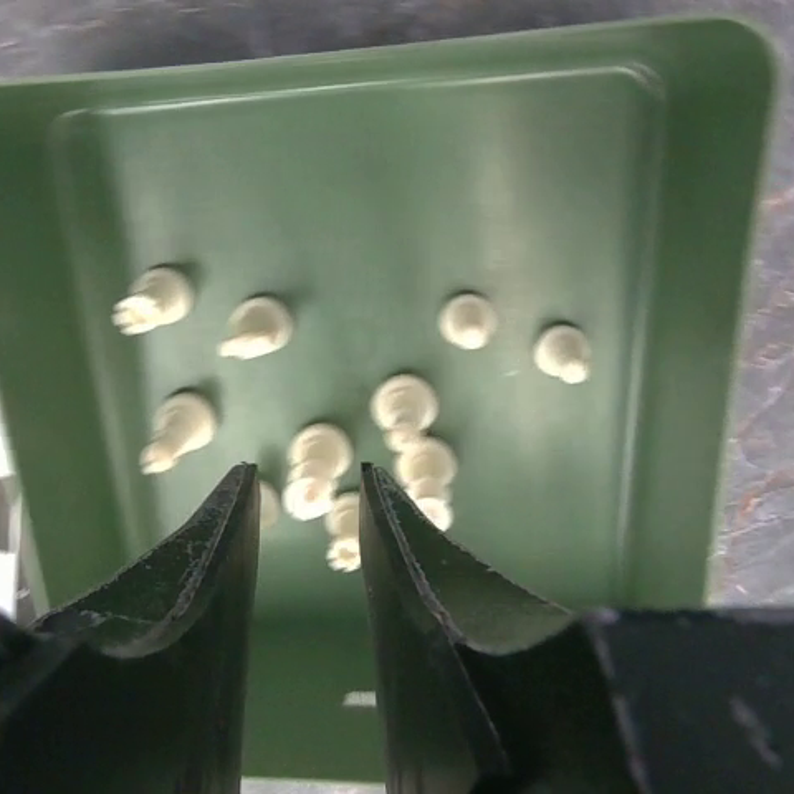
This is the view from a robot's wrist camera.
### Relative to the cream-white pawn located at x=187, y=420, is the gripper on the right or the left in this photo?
right

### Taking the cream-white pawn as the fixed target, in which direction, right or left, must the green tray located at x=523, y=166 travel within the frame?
left

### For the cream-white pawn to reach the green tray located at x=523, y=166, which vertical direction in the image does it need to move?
up

